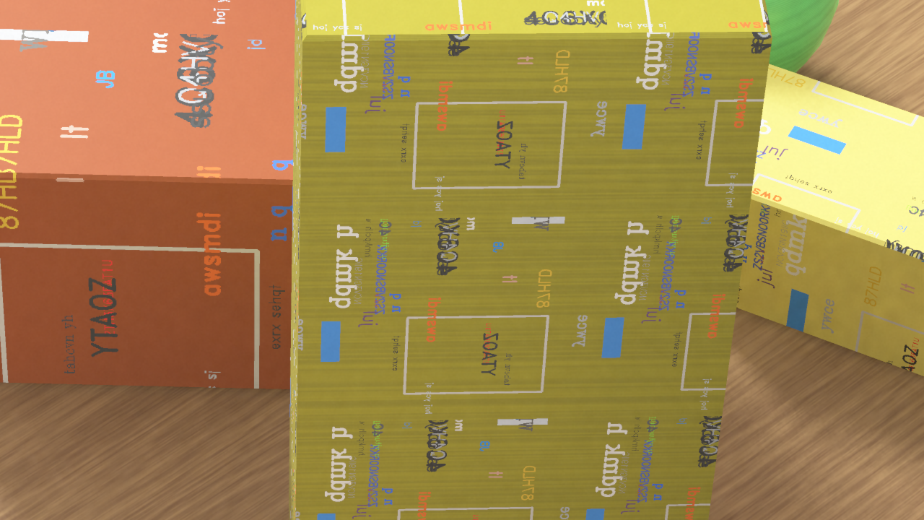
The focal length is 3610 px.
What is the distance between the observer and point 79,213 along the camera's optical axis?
0.77m

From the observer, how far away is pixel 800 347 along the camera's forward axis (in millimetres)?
825

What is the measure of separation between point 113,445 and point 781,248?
0.513 ft

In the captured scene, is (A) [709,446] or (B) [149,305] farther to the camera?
(B) [149,305]

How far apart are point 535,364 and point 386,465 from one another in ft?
0.13

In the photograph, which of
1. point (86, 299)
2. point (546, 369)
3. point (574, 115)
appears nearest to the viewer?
point (574, 115)

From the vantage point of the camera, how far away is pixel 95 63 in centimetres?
78.9

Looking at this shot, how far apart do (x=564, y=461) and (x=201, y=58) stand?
0.14 meters

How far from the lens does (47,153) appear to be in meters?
0.77

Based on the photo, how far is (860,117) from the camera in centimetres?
82.9

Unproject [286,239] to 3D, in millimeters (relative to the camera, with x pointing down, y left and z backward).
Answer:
(-4, 38, -776)

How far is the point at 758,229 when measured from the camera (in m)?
0.81

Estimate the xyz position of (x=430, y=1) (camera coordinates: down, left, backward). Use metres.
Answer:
(-0.046, 0.006, -0.649)

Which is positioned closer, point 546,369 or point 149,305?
point 546,369

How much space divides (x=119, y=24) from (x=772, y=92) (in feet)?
0.50

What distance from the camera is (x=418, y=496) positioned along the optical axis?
726mm

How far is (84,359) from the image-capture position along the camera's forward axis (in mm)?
801

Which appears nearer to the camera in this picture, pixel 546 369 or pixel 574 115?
pixel 574 115

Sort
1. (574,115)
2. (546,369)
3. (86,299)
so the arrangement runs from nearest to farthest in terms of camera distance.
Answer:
1. (574,115)
2. (546,369)
3. (86,299)

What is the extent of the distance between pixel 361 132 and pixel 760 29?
0.07 metres

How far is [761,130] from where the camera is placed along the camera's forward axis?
825mm

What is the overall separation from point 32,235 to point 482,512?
120 millimetres

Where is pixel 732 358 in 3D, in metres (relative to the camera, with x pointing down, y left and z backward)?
(0.022, -0.062, -0.822)
